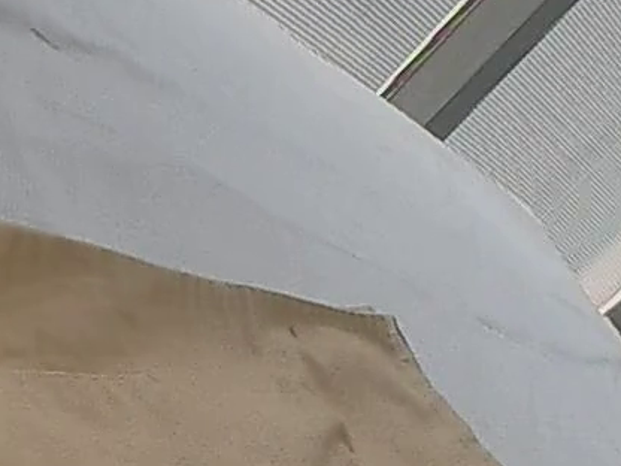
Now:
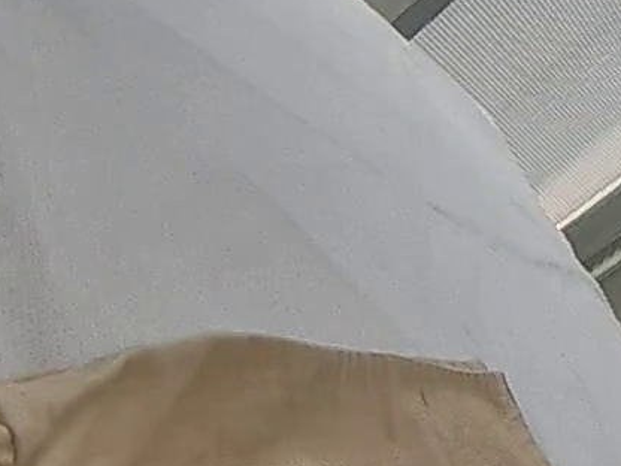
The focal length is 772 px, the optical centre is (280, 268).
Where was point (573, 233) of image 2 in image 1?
[617, 313]
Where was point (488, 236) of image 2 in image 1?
[538, 339]
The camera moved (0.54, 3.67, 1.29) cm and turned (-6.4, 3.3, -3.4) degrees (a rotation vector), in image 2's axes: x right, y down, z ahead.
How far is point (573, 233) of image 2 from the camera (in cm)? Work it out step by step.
In image 1: (617, 313)
Lens distortion: too large to triangulate
Depth ≈ 207.2 cm
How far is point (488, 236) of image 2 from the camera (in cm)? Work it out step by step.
In image 1: (538, 339)
Lens distortion: too large to triangulate
Depth ≈ 88.0 cm
